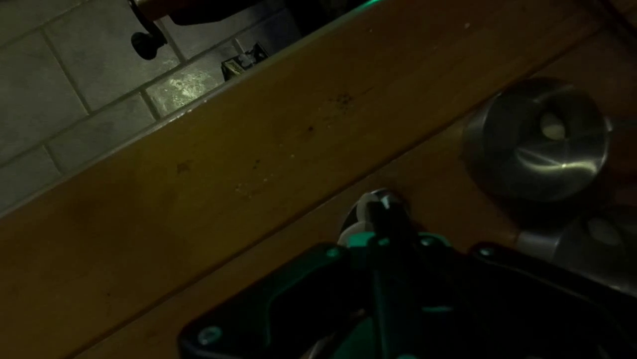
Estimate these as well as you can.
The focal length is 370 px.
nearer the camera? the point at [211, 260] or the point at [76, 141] point at [211, 260]
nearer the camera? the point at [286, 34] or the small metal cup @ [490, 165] small metal cup @ [490, 165]
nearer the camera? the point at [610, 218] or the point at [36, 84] point at [610, 218]
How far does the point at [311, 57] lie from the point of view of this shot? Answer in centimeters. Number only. 20.4
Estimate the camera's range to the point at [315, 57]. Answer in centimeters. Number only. 20.4
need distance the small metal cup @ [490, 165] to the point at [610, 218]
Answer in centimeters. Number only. 7.8
